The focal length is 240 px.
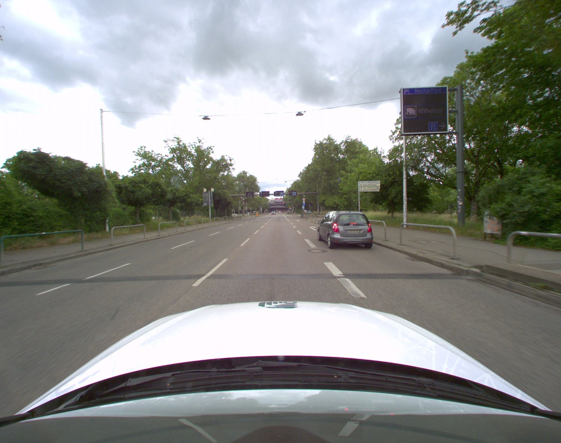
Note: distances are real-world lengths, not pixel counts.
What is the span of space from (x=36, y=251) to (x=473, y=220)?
846 inches

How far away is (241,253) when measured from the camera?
881 centimetres

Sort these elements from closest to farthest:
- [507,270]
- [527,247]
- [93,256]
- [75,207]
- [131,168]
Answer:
[507,270] < [527,247] < [93,256] < [75,207] < [131,168]

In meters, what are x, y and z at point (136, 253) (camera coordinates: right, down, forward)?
(-5.93, 1.30, 9.68)

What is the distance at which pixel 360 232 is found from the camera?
902 cm

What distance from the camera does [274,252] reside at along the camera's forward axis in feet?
29.4

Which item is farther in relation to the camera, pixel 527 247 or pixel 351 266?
pixel 527 247

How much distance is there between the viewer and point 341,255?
8270mm

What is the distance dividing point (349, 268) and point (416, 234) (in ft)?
27.7

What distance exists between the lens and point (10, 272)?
7059 millimetres

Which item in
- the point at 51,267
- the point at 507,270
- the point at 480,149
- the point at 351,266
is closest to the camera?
the point at 507,270

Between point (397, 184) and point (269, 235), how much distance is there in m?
12.1

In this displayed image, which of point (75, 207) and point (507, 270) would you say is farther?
point (75, 207)

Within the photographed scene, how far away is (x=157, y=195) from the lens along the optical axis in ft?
69.1

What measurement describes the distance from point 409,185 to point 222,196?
32948 millimetres

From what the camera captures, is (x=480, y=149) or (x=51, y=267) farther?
(x=480, y=149)

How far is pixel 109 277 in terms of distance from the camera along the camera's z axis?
5.96 meters

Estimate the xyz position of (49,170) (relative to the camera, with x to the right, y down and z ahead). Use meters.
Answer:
(-12.07, -2.61, 11.97)

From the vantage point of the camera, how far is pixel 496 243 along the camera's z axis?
9141 millimetres

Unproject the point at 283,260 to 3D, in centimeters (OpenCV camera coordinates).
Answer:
(7, 119, 739)

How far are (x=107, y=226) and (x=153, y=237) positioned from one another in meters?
4.95

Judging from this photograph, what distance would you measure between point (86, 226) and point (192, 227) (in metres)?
10.3

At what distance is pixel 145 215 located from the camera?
2191 centimetres
